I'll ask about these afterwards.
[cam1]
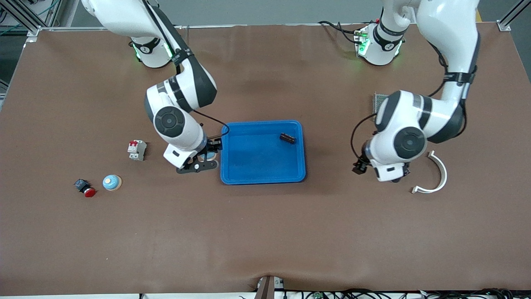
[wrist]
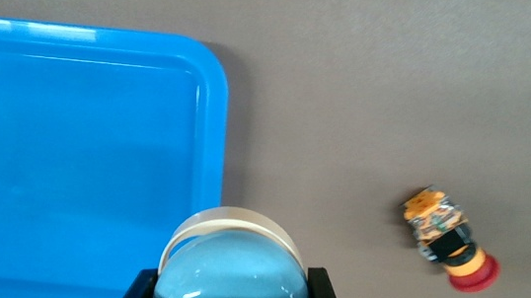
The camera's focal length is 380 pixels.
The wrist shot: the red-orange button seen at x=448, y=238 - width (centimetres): 3.8
